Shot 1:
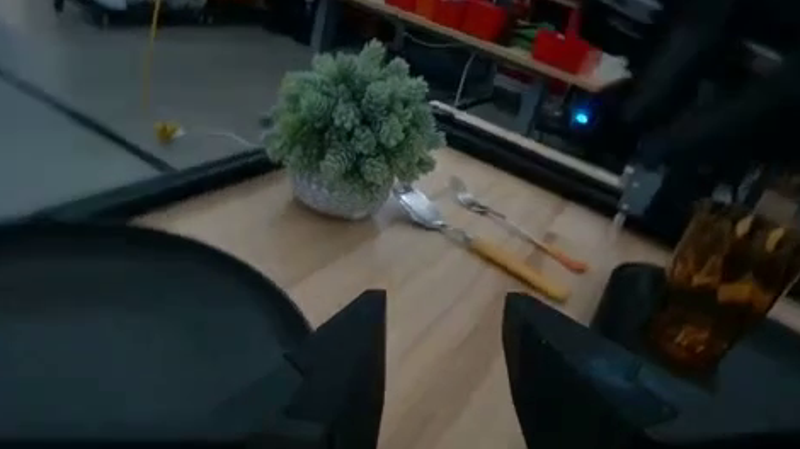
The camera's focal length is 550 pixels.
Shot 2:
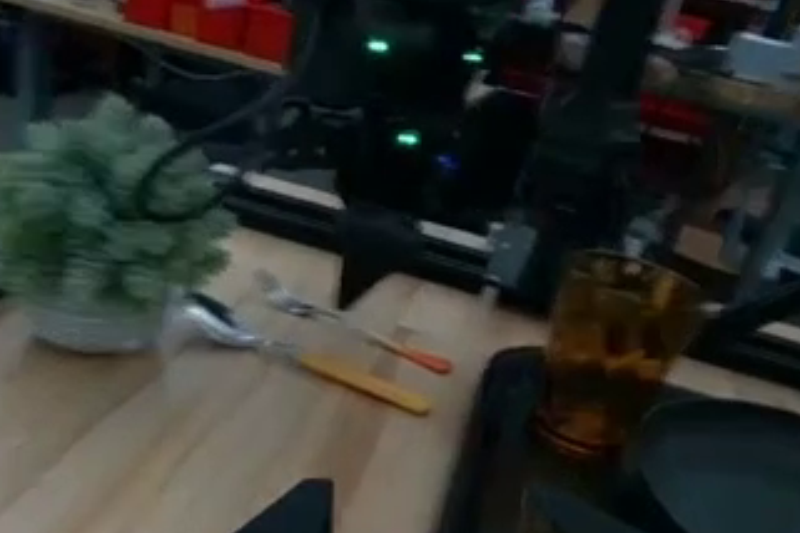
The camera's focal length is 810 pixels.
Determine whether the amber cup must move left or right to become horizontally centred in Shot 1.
left
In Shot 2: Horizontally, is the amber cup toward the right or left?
right
